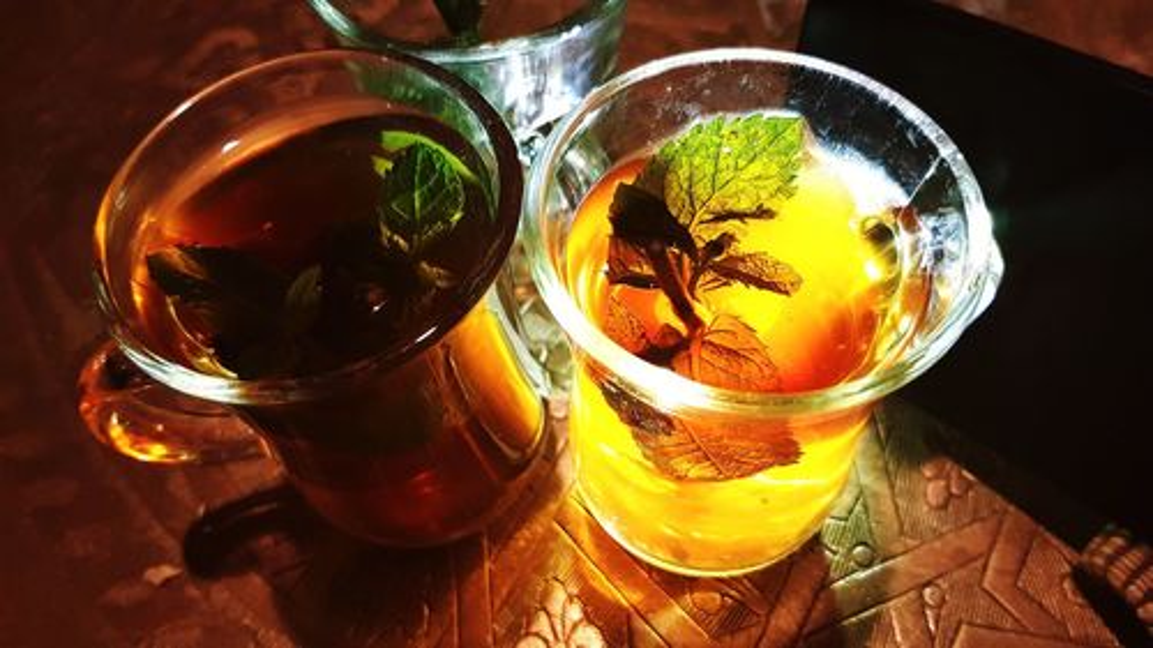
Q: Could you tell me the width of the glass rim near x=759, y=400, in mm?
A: About 71 mm, judging by the image.
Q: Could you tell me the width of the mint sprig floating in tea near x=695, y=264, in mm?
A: About 31 mm, judging by the image.
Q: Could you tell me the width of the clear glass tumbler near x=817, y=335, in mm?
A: About 72 mm, judging by the image.
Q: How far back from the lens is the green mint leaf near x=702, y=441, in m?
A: The camera is 0.252 m from the green mint leaf near x=702, y=441.
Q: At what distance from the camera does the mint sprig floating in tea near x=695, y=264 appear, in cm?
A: Approximately 26.3 cm.
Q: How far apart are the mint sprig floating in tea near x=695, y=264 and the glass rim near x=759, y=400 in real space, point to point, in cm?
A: approx 3.7 cm
